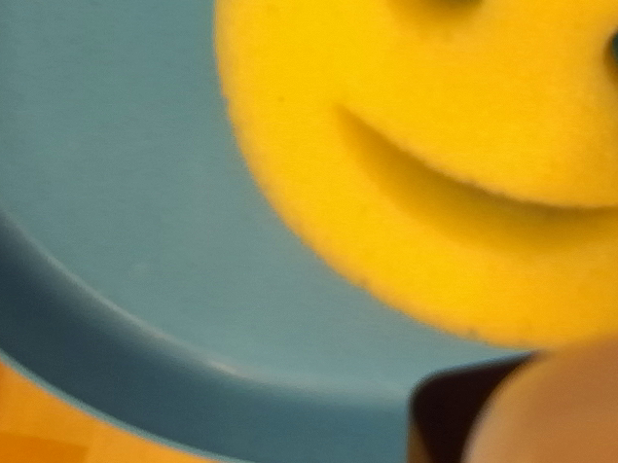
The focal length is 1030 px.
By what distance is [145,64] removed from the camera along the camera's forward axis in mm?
224

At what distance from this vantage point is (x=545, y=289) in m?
0.173

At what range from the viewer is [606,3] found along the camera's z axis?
0.148 metres

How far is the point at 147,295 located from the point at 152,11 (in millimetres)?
82

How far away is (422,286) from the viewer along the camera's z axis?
178 millimetres

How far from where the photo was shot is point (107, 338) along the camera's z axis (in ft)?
0.884

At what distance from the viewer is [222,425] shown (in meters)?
0.277

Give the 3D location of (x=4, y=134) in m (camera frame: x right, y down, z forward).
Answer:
(-0.069, -0.022, 0.234)

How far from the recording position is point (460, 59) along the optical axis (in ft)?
0.517

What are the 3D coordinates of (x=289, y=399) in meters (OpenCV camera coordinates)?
(-0.005, 0.045, 0.286)

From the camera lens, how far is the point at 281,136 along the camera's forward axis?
0.171m

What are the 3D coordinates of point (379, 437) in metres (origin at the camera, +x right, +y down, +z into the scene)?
(0.019, 0.055, 0.286)

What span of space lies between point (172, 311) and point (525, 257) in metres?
0.123

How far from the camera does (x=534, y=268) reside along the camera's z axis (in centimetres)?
17.2

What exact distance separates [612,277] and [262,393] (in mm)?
135

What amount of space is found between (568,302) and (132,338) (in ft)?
0.439

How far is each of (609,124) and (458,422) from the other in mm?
74

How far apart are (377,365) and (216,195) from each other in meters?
0.072
